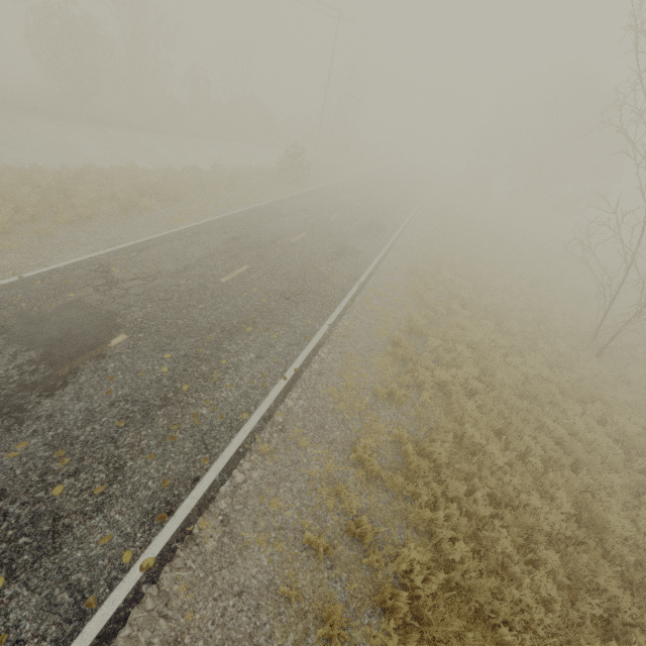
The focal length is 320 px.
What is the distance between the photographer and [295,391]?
7.77 metres

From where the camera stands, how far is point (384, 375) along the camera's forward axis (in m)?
9.11

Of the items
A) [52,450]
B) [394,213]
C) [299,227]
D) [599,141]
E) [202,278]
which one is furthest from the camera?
[599,141]

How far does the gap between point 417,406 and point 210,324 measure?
230 inches

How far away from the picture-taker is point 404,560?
5219 millimetres

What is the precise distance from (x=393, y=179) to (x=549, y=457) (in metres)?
34.2

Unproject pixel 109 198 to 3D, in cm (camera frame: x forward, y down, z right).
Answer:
(1383, -534, -914)

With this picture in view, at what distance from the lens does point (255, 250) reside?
12.8 m

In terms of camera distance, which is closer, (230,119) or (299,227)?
(299,227)

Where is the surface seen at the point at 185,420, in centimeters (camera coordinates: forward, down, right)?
(621, 187, -265)

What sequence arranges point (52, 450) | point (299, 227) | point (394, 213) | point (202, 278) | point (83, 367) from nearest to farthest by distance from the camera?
point (52, 450) → point (83, 367) → point (202, 278) → point (299, 227) → point (394, 213)

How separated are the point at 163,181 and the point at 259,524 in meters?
16.9

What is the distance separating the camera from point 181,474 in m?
5.43

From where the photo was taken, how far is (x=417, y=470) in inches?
260

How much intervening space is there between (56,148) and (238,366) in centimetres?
1974

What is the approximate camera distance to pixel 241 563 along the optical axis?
4828mm

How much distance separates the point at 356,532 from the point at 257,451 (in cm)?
227

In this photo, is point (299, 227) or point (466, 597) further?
point (299, 227)

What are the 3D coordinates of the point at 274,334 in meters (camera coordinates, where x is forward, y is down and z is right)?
(8.95, 0.32, -1.36)

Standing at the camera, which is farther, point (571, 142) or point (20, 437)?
point (571, 142)

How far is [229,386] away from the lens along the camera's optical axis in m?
7.13

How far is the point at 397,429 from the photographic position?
7.37m

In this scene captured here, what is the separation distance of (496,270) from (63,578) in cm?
2084
